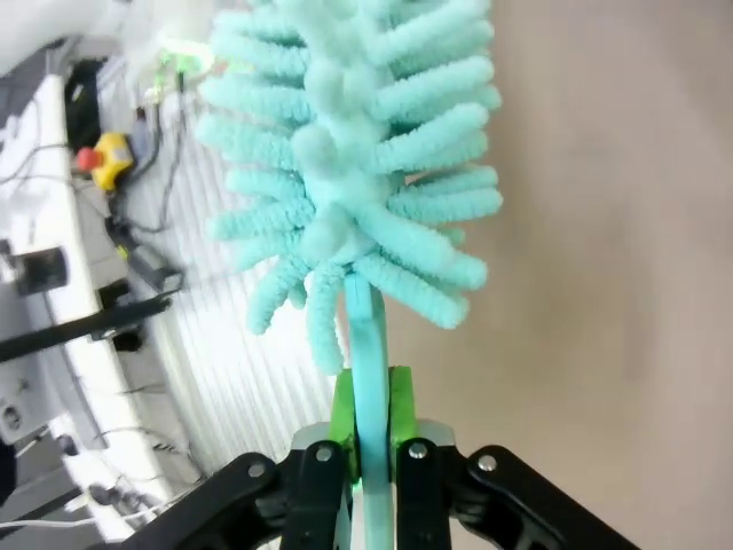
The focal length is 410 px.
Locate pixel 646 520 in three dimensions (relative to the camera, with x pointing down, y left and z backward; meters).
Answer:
(0.211, -0.249, -0.264)

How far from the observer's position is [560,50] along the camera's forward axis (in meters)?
0.24

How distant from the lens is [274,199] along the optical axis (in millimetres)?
104

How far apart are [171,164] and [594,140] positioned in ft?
2.00

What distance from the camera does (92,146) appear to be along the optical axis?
2.153 feet

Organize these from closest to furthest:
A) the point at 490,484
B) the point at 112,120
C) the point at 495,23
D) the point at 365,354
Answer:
the point at 490,484, the point at 365,354, the point at 495,23, the point at 112,120

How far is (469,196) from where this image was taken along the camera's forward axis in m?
0.10

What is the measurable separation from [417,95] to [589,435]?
0.30 meters

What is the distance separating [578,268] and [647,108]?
128 mm

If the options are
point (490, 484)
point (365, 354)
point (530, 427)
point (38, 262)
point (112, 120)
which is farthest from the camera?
point (112, 120)

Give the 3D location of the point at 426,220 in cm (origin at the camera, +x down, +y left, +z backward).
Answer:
(-1.5, -1.5, -9.9)

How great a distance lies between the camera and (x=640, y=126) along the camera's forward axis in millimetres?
229

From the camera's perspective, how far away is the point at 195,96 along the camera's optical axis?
0.54 meters

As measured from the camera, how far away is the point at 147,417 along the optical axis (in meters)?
0.67

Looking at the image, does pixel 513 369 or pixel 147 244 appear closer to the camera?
pixel 513 369

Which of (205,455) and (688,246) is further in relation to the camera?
(205,455)

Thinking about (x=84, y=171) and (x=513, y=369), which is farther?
(x=84, y=171)

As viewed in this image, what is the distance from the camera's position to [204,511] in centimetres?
7.9

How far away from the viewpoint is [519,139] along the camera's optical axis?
0.27 meters

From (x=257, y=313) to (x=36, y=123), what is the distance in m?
0.91

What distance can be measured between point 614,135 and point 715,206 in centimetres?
9.1

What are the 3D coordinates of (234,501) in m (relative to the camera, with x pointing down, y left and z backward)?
(0.051, 0.031, -0.084)

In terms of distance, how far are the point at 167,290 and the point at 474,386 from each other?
0.52m
